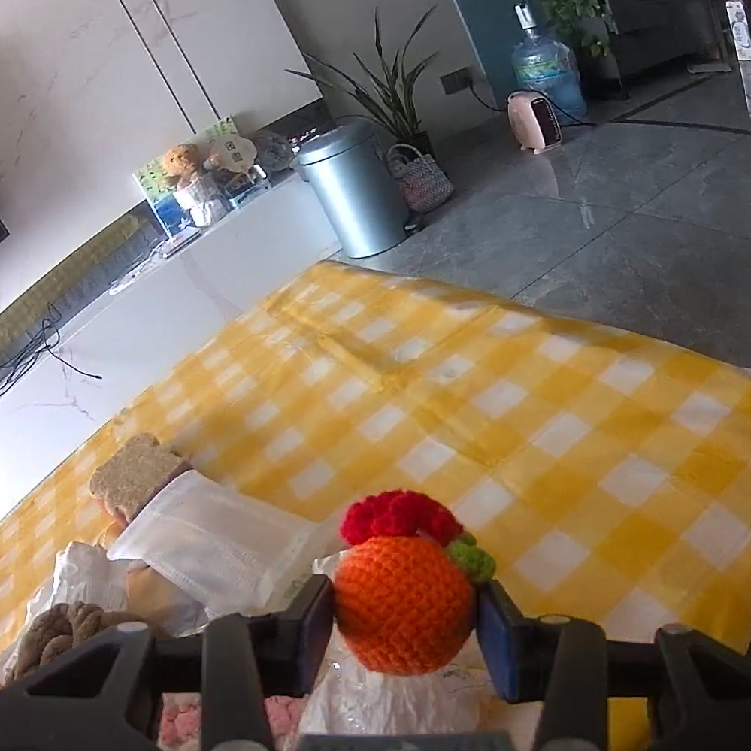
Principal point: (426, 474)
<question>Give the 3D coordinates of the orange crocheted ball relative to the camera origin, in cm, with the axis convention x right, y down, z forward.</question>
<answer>(-0.1, 3.3, 12.4)</answer>
